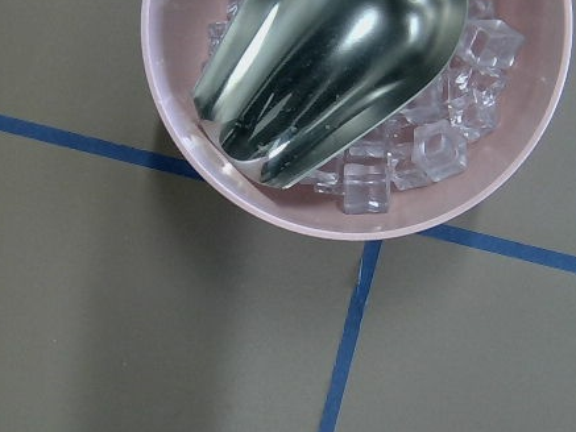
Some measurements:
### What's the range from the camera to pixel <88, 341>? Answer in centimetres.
38.4

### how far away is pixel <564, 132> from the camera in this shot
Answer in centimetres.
38.0

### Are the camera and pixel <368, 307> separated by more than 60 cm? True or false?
false

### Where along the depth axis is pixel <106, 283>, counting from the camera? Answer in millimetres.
384

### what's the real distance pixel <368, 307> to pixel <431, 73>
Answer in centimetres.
15.6

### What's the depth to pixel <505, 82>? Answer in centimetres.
32.8

